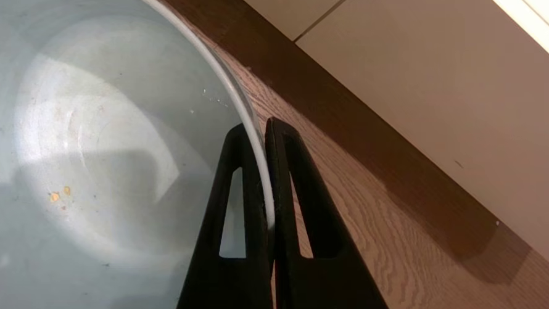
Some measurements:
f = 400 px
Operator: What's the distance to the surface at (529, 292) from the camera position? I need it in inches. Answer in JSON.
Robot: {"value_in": 33.8}
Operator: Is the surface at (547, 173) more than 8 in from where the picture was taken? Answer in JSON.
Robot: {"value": true}
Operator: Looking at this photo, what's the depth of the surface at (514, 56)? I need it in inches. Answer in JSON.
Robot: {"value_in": 14.9}
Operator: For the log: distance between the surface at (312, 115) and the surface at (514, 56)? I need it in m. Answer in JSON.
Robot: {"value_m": 0.389}
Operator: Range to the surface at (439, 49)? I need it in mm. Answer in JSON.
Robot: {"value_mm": 427}
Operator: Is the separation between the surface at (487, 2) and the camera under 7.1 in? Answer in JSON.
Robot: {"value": false}
